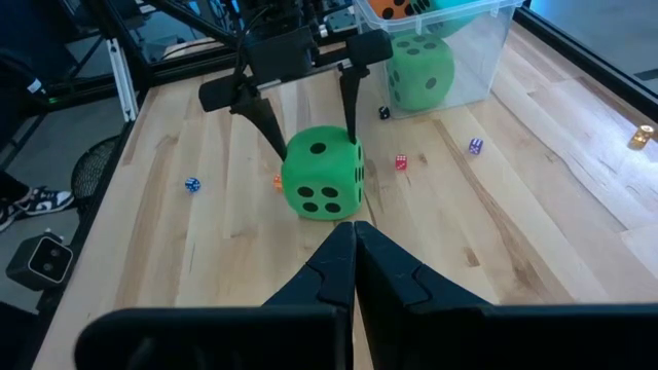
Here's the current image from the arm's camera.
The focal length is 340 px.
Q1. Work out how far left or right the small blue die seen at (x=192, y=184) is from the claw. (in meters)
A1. 0.194 meters left.

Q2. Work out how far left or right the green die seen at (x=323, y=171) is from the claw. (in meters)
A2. 0.015 meters left.

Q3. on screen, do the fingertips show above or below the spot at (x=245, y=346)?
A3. Above.

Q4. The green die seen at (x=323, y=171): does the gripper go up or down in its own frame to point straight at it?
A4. Down.

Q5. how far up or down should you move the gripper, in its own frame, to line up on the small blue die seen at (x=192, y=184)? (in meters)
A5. 0.107 meters down.

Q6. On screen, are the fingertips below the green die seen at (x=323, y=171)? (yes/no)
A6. Yes.

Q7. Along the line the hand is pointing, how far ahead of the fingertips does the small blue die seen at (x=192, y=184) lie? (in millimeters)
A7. 329 millimeters.

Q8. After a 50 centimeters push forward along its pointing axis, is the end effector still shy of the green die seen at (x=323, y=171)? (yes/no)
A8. No.

